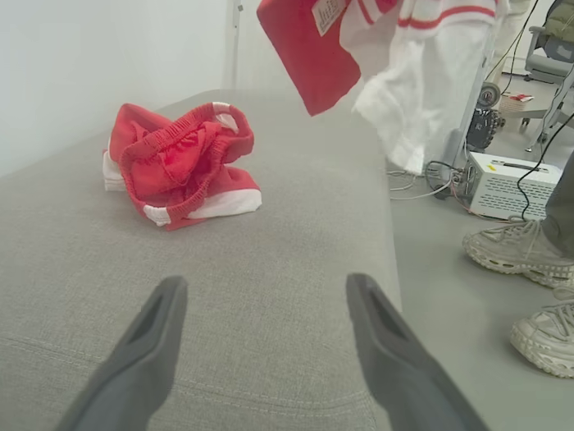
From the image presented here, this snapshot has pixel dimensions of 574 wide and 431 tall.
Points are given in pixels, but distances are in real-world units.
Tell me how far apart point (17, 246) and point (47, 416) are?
0.171m

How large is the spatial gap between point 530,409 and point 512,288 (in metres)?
0.409

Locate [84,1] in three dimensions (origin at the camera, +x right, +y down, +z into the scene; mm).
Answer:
(-377, -401, 765)

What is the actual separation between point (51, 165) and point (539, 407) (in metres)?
0.887

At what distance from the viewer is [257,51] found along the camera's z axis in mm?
1346

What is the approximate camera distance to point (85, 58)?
2.625 feet

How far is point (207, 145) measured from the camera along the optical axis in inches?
15.53

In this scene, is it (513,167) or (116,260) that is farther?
(513,167)

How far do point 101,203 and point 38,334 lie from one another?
18.7cm

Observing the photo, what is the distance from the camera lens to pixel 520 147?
2.390 m

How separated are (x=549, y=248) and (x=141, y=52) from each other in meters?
1.101

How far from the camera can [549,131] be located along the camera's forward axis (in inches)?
90.90

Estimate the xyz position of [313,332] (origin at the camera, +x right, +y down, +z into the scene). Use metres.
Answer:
(0.023, 0.096, 0.324)

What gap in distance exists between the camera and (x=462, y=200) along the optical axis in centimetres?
146.4

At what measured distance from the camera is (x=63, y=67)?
75.5 cm

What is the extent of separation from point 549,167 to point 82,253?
59.67 inches

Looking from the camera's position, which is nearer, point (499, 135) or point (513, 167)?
point (513, 167)

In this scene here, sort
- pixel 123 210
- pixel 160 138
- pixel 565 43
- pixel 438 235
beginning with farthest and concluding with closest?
1. pixel 565 43
2. pixel 438 235
3. pixel 123 210
4. pixel 160 138

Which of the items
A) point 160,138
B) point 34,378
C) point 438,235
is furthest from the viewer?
point 438,235

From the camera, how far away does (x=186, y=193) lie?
0.403 m

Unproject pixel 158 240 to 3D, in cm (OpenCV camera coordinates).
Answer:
(-13.2, 2.5, 41.1)

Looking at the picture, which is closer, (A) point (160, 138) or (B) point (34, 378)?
(B) point (34, 378)

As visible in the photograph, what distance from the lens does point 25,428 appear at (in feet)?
0.986
